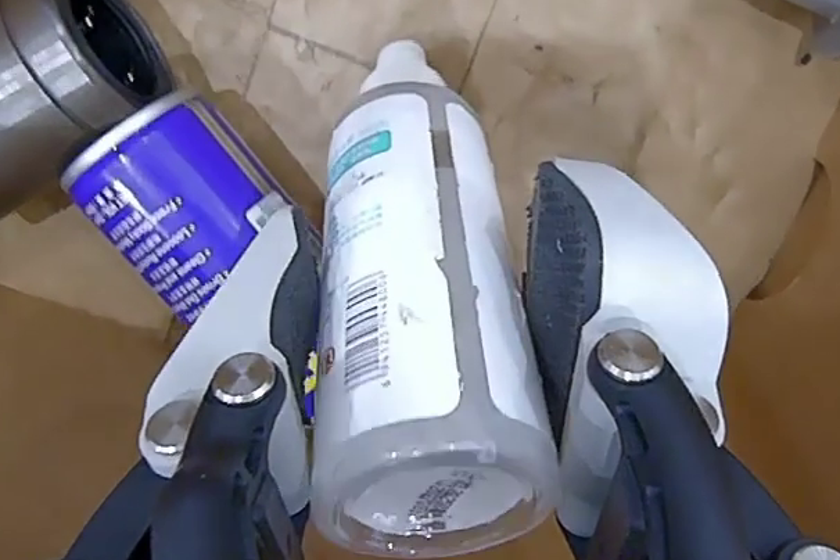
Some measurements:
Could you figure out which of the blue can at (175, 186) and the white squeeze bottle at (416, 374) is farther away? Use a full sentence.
Of the blue can at (175, 186) and the white squeeze bottle at (416, 374), the one with the larger depth is the blue can.
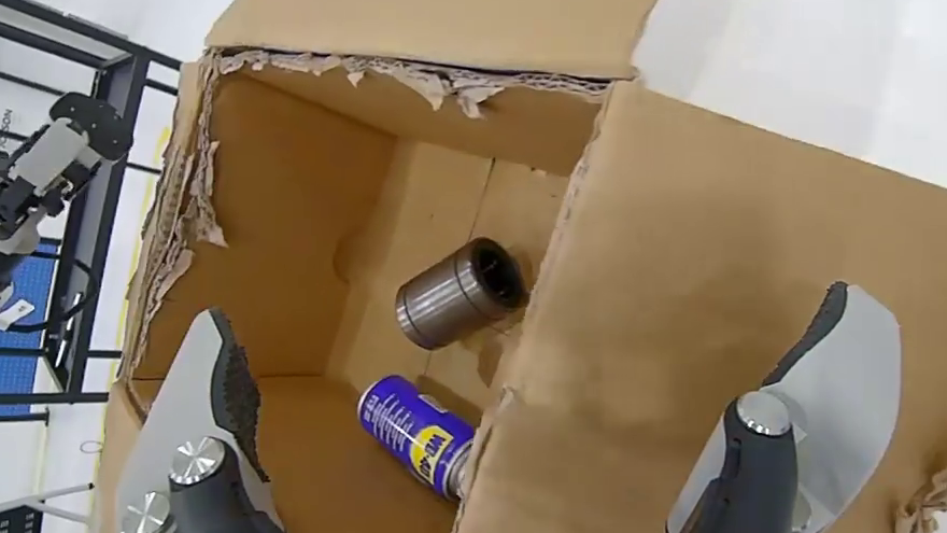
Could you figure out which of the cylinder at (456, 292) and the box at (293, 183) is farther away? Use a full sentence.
Of the cylinder at (456, 292) and the box at (293, 183), the one with the larger depth is the box.
